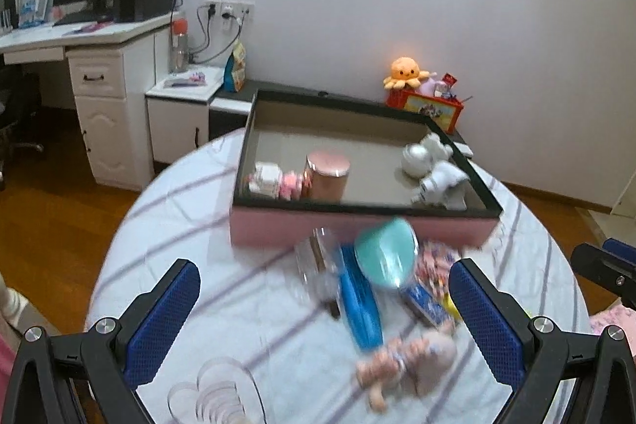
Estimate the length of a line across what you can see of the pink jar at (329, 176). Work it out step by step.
Physical size ≈ 3.8 cm
Edges: (308, 174), (347, 179)
Size in pixels = √((347 - 308)² + (179 - 174)²) = 39 px
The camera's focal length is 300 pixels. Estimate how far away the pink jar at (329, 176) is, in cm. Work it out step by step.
Distance = focal length · physical size / size in pixels = 300 · 3.8 / 39 = 29.2 cm
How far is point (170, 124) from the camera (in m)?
1.18
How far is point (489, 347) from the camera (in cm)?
7.0
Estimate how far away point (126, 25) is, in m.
0.89
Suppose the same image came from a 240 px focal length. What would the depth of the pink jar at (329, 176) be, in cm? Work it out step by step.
Distance = focal length · physical size / size in pixels = 240 · 3.8 / 39 = 23.4 cm
